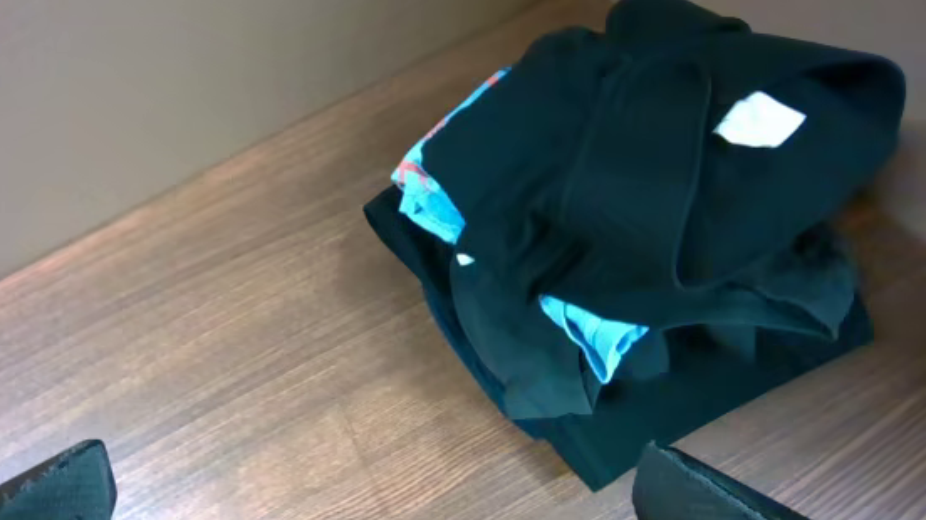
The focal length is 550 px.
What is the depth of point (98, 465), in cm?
9.0
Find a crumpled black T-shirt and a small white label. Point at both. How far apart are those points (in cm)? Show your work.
Crumpled black T-shirt: pixel (660, 156), depth ≈ 27.3 cm
Small white label: pixel (760, 123), depth ≈ 26.5 cm
Offset in the image plane ≈ 4.9 cm
Depth offset = 27.3 - 26.5 = 0.8 cm
Total distance = sqrt(offset in the image plane^2 + depth offset^2) = sqrt(4.9^2 + 0.8^2) = 5.0 cm
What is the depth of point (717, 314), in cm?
35.4
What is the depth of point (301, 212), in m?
0.531
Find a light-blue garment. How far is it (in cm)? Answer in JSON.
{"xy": [433, 207], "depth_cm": 40.6}
